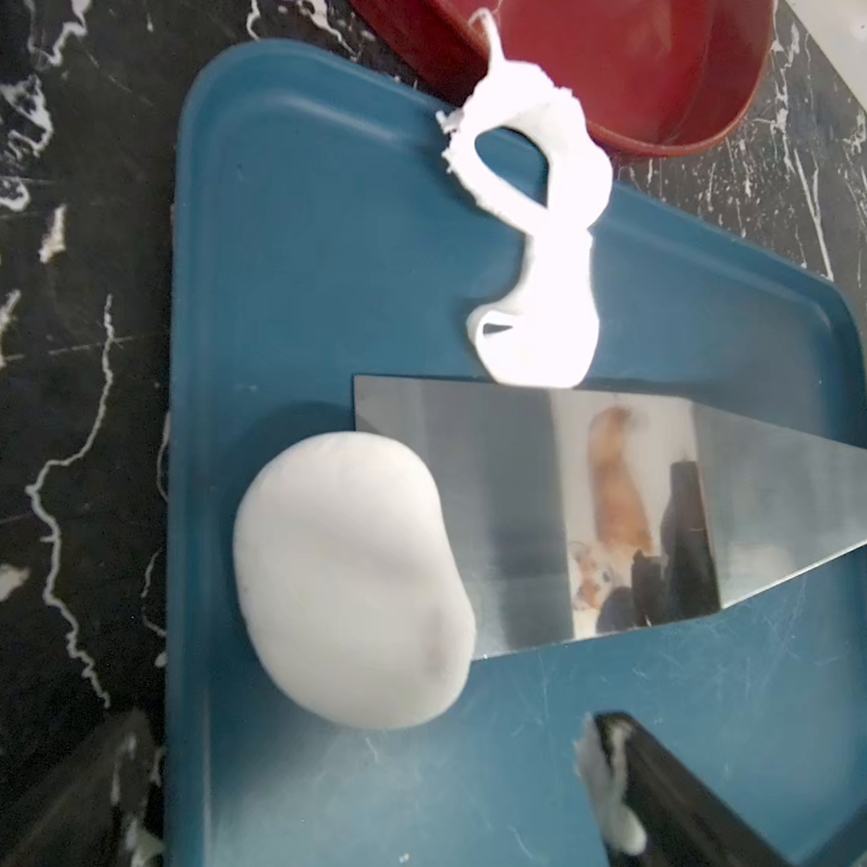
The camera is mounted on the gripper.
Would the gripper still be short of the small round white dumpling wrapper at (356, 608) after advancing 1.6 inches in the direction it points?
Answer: No
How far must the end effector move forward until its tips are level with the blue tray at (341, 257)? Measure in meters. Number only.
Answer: 0.087
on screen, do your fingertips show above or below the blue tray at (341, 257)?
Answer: Below
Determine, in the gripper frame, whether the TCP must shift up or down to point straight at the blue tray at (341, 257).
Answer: up
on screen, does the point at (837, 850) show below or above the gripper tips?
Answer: Below
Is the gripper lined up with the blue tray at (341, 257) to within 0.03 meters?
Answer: No
